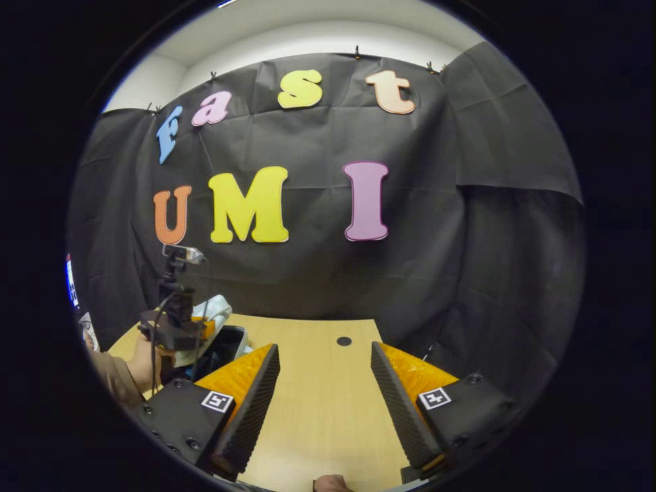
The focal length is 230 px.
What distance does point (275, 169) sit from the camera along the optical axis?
814 mm

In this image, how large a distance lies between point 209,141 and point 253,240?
58.2 centimetres

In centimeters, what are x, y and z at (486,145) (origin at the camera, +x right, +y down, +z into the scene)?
(64.6, -48.8, 66.8)

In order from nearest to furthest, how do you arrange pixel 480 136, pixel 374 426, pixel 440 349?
pixel 374 426 → pixel 480 136 → pixel 440 349

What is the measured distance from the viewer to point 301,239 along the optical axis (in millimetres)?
859

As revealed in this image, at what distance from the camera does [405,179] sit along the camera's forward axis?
2.717 feet

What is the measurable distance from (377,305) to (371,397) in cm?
46.8

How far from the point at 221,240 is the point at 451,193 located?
1.017m

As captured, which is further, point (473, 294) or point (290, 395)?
point (473, 294)

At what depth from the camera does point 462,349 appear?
86.9cm

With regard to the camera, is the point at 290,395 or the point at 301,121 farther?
the point at 301,121

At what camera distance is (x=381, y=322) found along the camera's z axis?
0.928 m

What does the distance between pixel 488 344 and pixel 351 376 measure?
66.2cm

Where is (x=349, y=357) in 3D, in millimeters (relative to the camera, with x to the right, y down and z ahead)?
(81, 447, 712)

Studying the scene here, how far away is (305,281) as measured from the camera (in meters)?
0.894

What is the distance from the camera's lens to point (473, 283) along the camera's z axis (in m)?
0.865

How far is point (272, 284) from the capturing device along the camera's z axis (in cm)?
89.8

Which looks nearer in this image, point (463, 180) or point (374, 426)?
point (374, 426)

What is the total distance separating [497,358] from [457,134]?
1.156 meters

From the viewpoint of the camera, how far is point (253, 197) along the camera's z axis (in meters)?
0.834

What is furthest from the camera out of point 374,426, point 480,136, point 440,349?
point 440,349

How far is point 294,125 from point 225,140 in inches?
12.39

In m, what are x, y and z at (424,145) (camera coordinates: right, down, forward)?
(0.411, -0.499, 0.814)
